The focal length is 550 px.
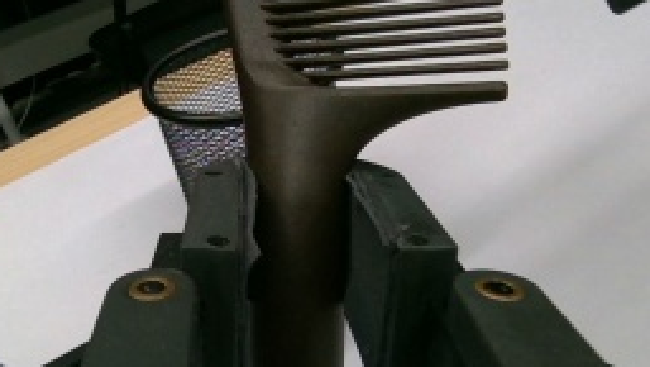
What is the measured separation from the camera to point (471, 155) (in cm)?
33.4

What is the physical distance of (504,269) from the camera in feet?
0.861

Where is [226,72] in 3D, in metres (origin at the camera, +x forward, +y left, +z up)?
(0.280, 0.051, 0.057)

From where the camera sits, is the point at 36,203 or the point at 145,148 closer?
the point at 36,203

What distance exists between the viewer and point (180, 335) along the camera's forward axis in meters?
0.061

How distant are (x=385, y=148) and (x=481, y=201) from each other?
0.073 metres

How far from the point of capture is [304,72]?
0.295ft

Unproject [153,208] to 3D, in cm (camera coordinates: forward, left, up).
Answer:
(32.6, 10.5, -1.5)

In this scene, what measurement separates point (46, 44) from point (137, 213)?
1405 mm

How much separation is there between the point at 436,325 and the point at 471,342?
10 millimetres

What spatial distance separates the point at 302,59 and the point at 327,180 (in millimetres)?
20

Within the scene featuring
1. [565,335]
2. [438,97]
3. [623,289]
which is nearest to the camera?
[565,335]

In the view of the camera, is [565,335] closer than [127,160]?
Yes

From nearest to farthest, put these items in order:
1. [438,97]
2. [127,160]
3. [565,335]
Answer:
[565,335] → [438,97] → [127,160]

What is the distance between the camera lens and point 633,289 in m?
0.247

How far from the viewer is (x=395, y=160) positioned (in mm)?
337

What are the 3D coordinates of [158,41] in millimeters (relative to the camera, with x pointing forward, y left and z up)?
(1103, 342, 289)

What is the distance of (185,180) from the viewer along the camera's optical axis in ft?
0.798

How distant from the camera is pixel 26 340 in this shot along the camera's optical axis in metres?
0.253

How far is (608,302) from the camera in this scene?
243mm

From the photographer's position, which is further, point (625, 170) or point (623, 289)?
point (625, 170)

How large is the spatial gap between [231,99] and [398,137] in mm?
118
